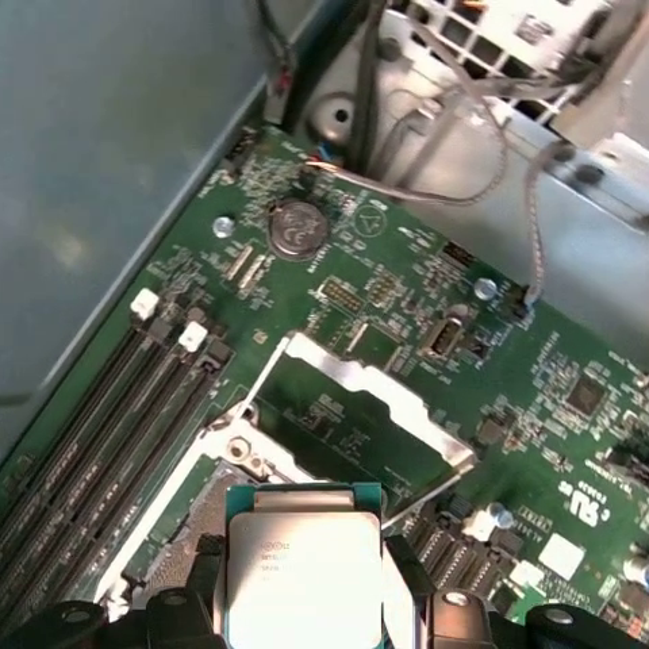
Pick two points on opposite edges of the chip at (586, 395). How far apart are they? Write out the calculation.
True size ~ 1.3 cm
Edges: (576, 410), (596, 381)
Size in the image = sqrt((596 - 576)**2 + (410 - 381)**2) = 35 px
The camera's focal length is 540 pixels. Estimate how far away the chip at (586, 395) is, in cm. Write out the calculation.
Depth = focal length * true size / size in the image = 540 * 1.3 / 35 = 20.1 cm
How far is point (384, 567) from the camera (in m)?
0.14
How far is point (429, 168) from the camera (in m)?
0.22
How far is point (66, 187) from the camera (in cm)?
13.0
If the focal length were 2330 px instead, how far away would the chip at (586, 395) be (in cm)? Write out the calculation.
Depth = focal length * true size / size in the image = 2330 * 1.3 / 35 = 86.5 cm
